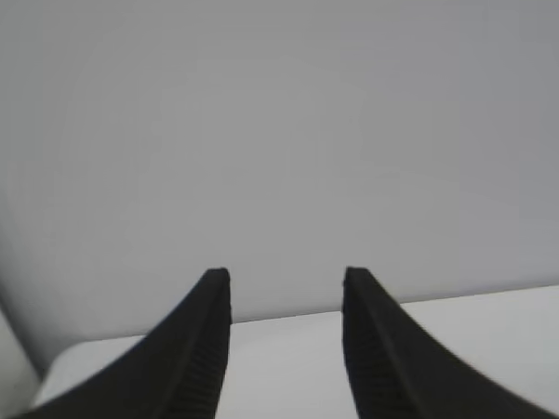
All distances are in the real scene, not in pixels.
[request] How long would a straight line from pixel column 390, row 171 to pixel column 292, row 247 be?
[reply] 13.5 cm
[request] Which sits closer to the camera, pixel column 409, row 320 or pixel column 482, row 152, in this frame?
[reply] pixel column 409, row 320
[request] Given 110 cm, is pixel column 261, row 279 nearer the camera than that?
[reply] yes
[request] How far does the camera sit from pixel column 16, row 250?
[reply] 50.2 cm
